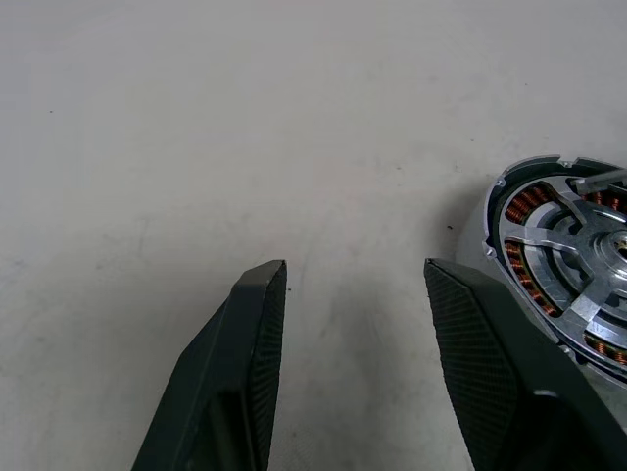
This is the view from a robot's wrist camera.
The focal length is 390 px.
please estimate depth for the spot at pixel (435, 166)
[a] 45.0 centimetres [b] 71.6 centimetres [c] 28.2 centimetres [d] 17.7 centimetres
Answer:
[d]
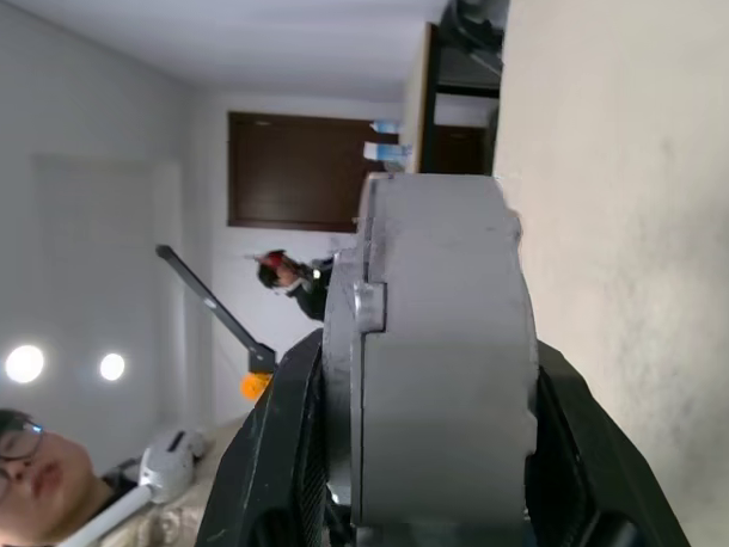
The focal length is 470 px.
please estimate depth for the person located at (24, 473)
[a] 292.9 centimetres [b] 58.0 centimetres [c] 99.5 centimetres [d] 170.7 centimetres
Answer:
[b]
